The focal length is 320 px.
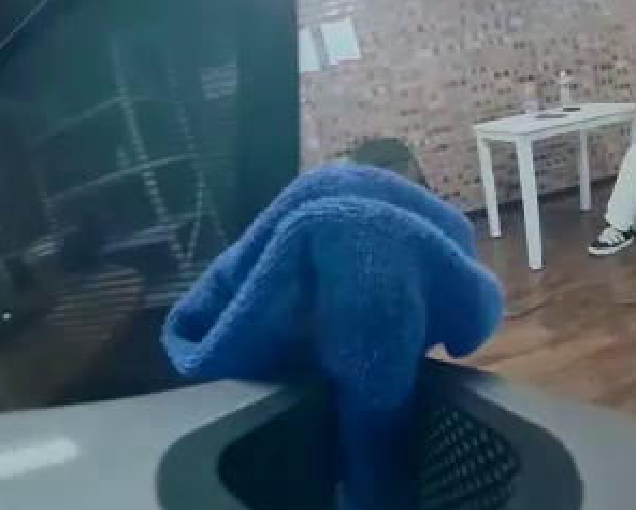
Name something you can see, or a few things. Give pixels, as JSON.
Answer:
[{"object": "blue cloth", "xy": [344, 280]}]

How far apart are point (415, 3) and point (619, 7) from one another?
5.475 ft

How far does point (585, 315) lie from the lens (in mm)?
1074

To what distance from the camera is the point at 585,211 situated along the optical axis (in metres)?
1.68

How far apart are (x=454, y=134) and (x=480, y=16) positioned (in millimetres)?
854

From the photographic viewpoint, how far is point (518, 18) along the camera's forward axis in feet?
5.13

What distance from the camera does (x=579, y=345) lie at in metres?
0.98

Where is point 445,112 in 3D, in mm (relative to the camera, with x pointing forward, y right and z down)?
(1935, 853, -955)

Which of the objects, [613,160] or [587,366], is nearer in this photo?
[587,366]

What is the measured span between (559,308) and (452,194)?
1202mm

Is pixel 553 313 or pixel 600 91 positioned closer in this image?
pixel 553 313

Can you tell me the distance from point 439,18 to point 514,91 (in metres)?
0.74

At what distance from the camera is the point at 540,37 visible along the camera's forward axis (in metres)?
1.59

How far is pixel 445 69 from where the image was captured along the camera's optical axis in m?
1.81

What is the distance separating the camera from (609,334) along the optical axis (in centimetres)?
94.2

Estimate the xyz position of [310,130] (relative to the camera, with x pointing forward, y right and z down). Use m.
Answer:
(2.137, -0.069, -0.853)

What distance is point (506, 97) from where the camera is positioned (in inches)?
71.40

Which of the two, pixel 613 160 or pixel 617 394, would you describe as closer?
pixel 617 394
